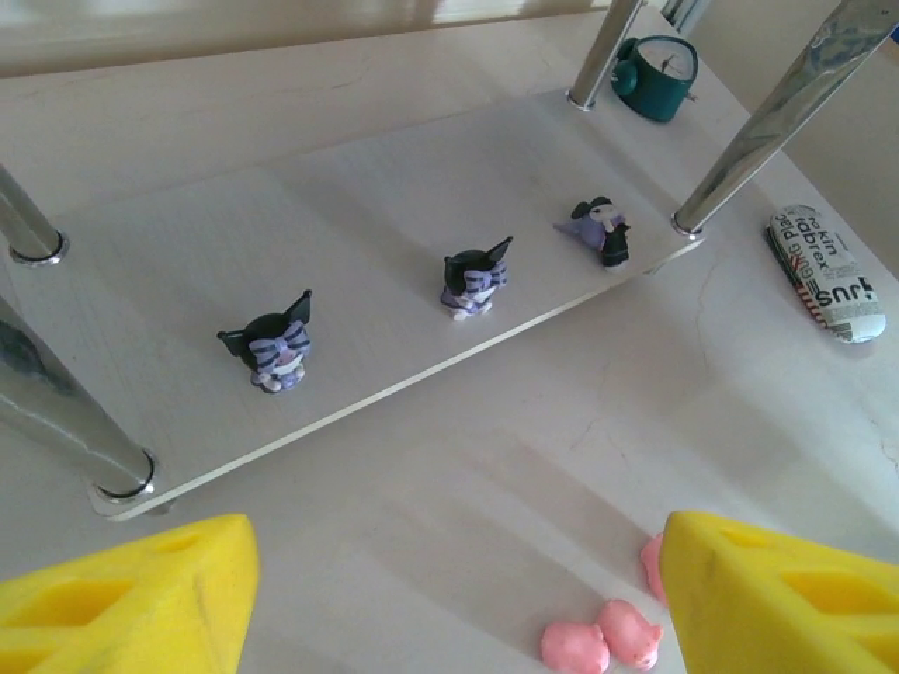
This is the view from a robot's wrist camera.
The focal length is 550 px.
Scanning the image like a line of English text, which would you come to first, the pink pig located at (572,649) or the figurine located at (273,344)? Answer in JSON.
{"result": "the figurine"}
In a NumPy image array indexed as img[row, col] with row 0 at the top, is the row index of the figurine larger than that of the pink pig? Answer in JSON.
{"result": "no"}
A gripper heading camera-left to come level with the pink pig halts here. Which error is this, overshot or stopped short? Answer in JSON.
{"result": "overshot"}
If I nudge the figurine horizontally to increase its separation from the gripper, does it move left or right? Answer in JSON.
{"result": "left"}
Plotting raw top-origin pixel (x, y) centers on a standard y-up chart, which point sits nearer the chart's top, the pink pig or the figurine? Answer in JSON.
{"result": "the pink pig"}
